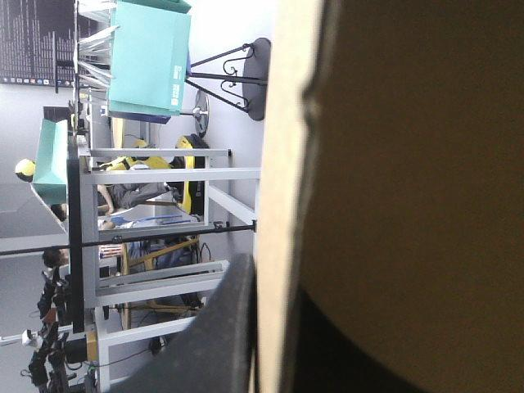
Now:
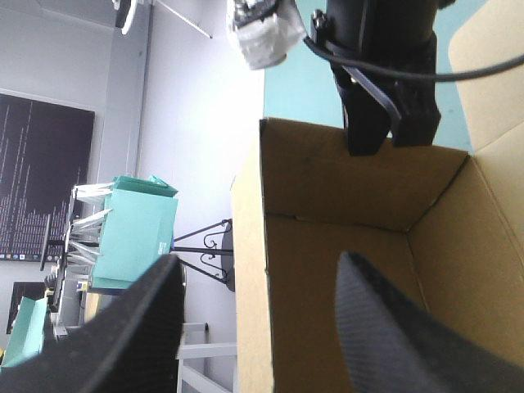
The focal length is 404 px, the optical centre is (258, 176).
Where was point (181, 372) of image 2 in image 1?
[207, 191]
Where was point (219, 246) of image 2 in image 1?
[239, 73]
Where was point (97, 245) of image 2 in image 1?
[109, 67]
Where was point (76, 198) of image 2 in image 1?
[78, 13]
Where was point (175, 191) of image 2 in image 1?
[188, 7]
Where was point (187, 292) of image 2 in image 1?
[210, 120]
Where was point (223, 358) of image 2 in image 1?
[246, 180]
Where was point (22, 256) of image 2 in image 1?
[46, 81]
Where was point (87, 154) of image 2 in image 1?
out of view
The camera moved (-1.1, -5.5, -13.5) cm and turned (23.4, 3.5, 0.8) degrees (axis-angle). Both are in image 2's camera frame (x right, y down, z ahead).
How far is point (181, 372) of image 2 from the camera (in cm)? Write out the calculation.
Match in image 1: (207, 191)
Lens distortion: small
With the camera's turn undone = (207, 191) rotated by (-23.4, -3.5, -0.8) degrees = (176, 371)
Shift in x = 176 - 181 = -5 px, too small to triangulate
Depth by eye ≈ 266.0 cm
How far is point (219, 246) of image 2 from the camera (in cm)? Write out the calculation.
Match in image 1: (239, 73)
Lens distortion: small
With the camera's turn undone = (239, 73) rotated by (-23.4, -3.5, -0.8) degrees = (214, 241)
Shift in x = 214 - 219 = -5 px, too small to triangulate
Depth by eye ≈ 272.5 cm
